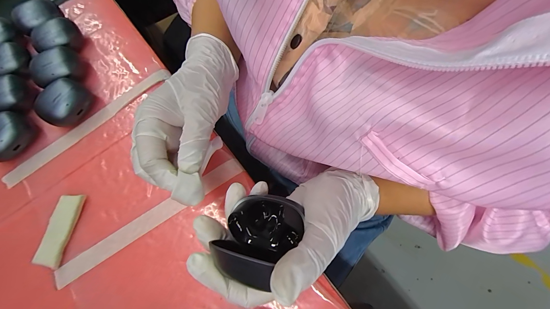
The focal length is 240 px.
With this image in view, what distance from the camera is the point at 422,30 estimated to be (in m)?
0.138

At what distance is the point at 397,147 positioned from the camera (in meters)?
0.142

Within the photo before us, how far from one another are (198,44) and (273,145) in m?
0.122

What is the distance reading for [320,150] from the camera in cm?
17.3

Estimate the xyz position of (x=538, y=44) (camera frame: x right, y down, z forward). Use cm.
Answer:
(8.2, -3.4, 7.4)

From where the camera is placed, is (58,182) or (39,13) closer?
(58,182)

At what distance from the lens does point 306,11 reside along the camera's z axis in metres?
0.176

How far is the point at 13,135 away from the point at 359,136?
36.1cm

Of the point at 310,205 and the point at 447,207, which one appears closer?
the point at 310,205

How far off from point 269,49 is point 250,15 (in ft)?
0.085

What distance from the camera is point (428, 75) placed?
13.1cm

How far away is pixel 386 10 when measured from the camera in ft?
0.475

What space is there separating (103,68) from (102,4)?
0.427 feet

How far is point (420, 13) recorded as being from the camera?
135 millimetres

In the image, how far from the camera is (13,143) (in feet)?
0.875

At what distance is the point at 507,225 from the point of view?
7.29 inches

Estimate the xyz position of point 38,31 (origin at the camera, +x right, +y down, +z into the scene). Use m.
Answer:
(-0.303, -0.158, 0.309)

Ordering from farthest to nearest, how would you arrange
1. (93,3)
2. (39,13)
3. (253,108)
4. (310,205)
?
1. (93,3)
2. (39,13)
3. (253,108)
4. (310,205)

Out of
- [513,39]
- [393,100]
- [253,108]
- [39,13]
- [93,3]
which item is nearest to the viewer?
[513,39]

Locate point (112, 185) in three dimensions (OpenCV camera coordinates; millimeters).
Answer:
(-178, 34, 264)

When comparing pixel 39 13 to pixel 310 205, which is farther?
pixel 39 13

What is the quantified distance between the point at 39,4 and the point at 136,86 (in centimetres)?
20.4

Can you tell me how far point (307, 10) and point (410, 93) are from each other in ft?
0.320
